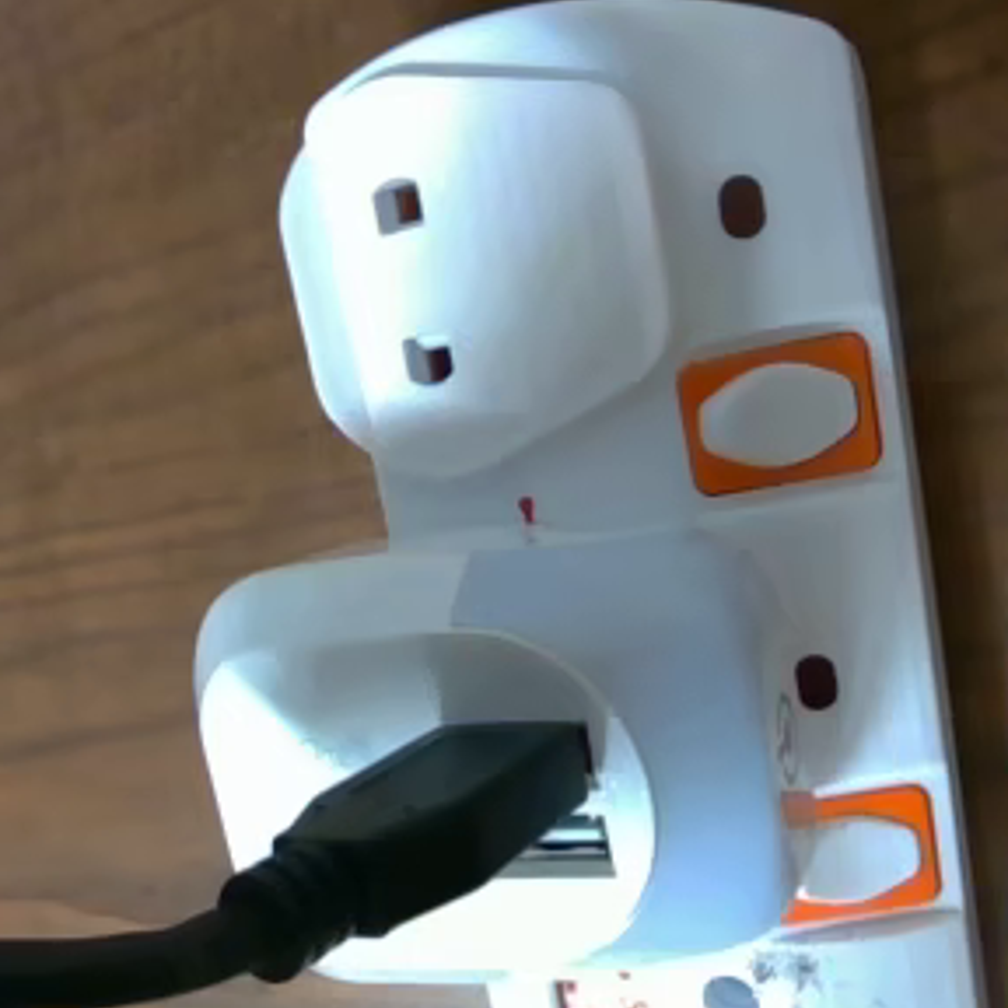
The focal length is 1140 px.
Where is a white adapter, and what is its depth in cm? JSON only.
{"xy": [582, 222], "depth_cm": 12.7}
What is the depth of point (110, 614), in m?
0.21
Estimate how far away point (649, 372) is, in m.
0.13
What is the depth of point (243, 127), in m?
0.17
